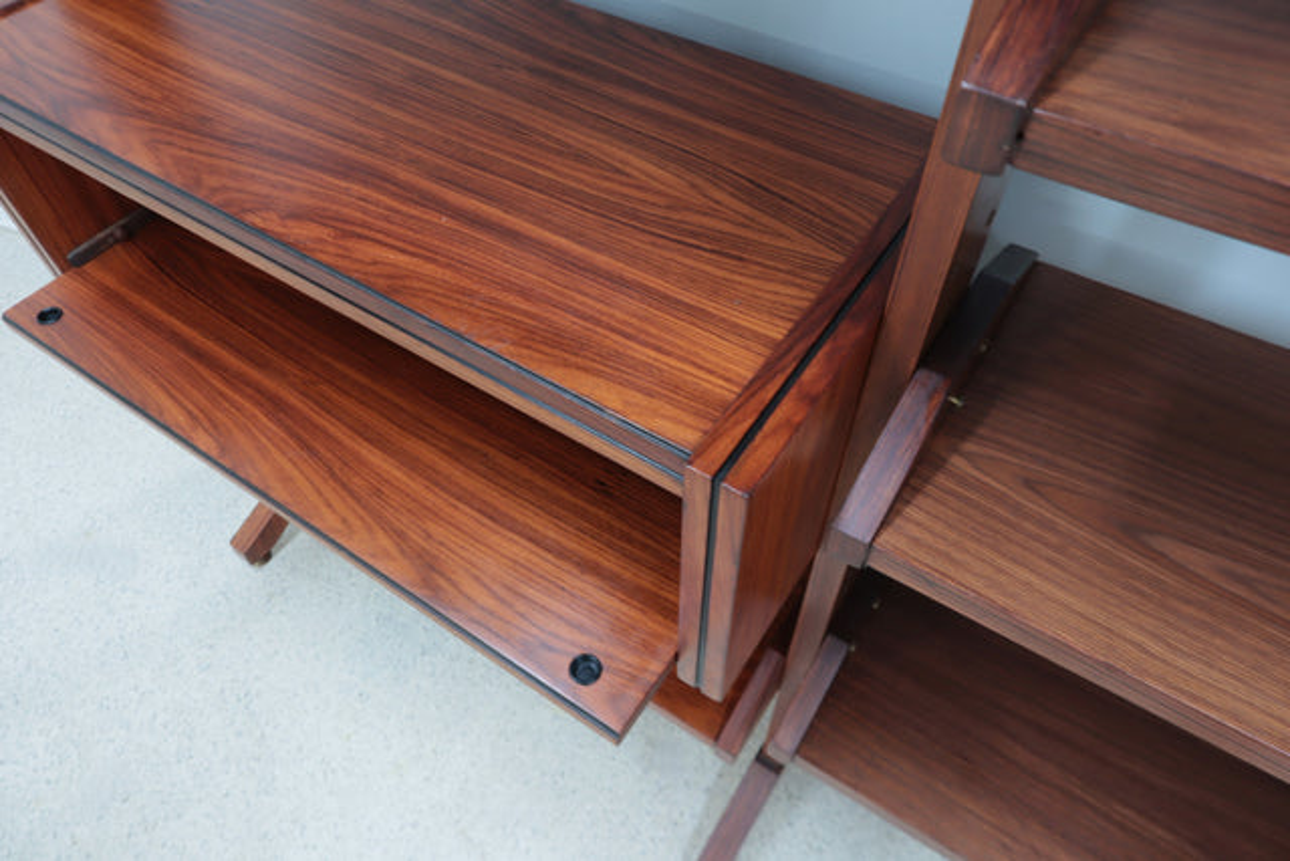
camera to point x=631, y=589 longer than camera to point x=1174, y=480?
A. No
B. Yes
B. Yes
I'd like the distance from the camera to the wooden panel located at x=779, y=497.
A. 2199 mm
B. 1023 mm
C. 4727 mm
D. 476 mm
B. 1023 mm
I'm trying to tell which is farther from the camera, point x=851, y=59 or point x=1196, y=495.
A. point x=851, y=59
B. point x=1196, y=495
A. point x=851, y=59
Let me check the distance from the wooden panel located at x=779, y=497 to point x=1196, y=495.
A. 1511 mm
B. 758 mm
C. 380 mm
C. 380 mm
